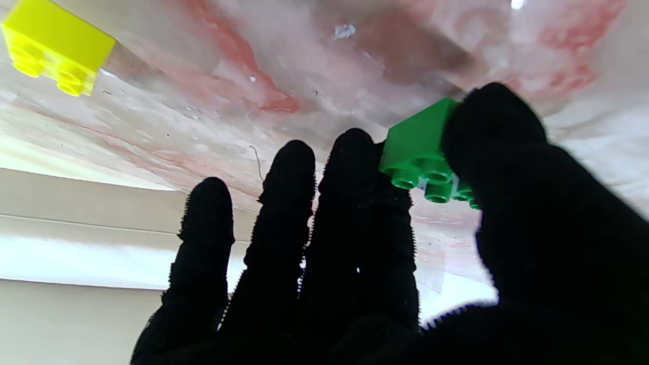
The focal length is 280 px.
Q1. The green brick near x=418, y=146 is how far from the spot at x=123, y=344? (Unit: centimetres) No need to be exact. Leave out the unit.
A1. 45

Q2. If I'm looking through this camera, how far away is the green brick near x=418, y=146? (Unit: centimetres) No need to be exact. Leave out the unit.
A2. 10

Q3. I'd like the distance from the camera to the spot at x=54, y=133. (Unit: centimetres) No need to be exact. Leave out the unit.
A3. 30

